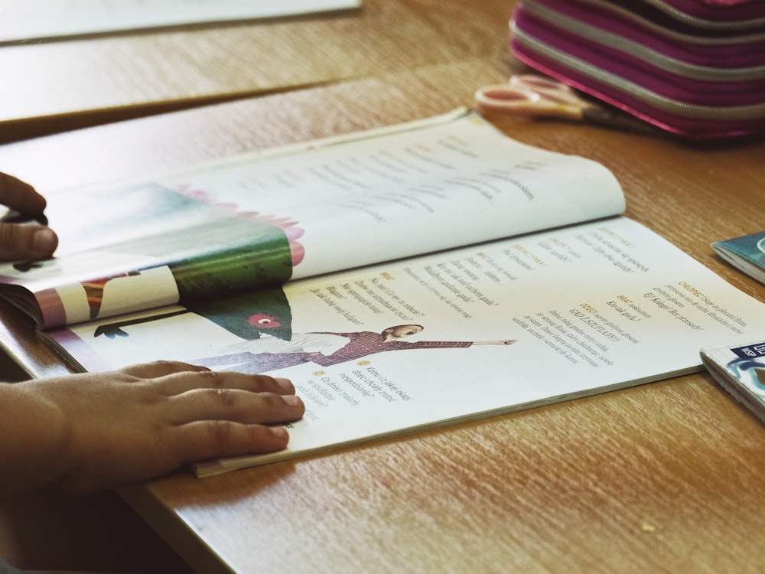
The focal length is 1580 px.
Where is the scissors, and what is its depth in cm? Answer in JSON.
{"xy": [548, 102], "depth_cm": 100.4}
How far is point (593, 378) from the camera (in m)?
0.743
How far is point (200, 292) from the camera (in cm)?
79.8
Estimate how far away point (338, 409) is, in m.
0.725
